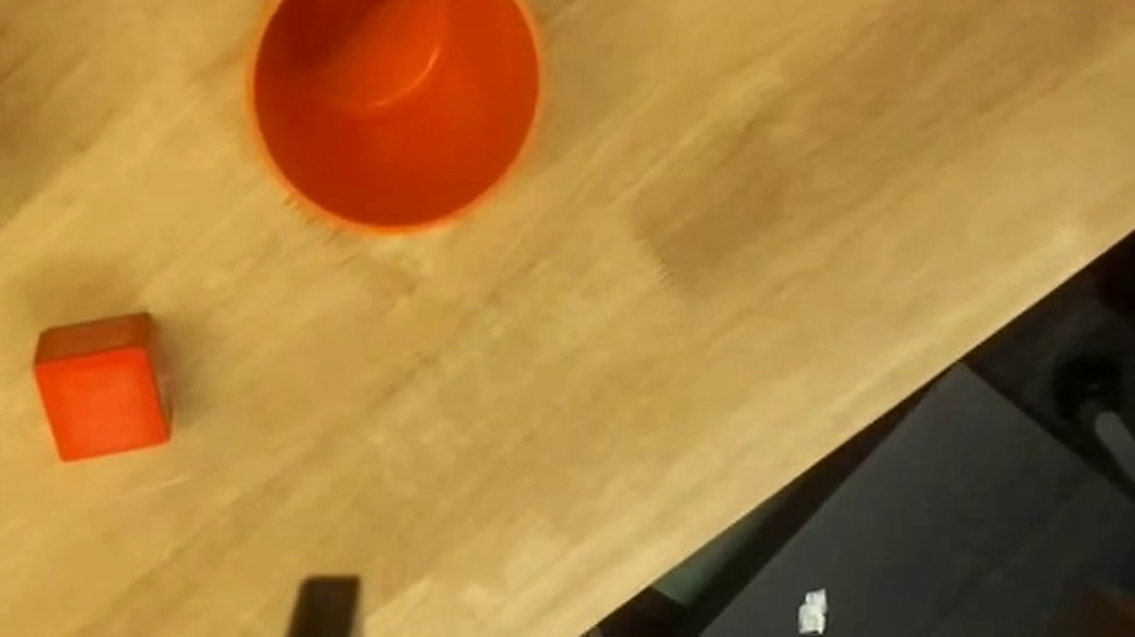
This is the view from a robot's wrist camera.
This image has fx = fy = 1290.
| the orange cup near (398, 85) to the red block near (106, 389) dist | 135 mm |
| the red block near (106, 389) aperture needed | 38 mm |
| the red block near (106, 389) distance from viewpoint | 418 mm |
